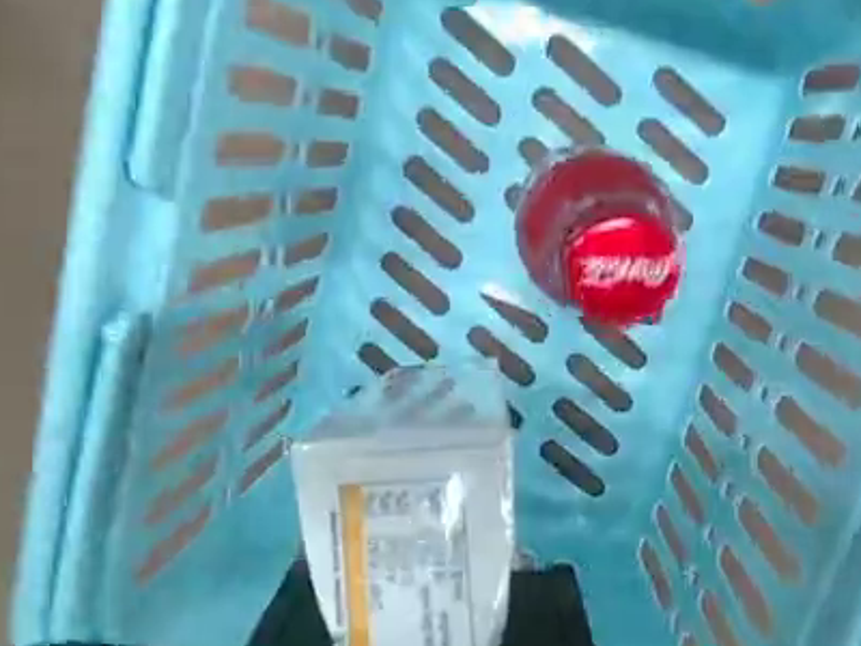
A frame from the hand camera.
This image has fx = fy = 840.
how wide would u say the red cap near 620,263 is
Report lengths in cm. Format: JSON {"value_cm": 2.7}
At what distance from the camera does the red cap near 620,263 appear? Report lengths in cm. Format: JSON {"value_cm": 19.0}
